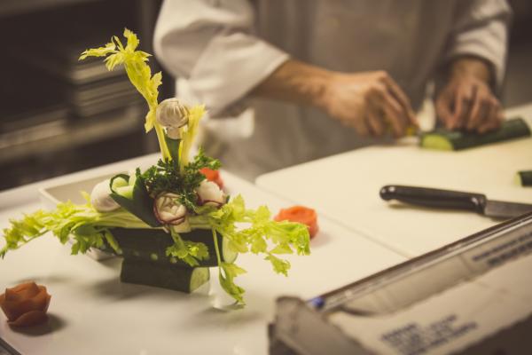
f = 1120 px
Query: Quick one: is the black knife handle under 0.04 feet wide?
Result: No
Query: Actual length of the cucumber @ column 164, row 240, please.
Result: 0.4 feet
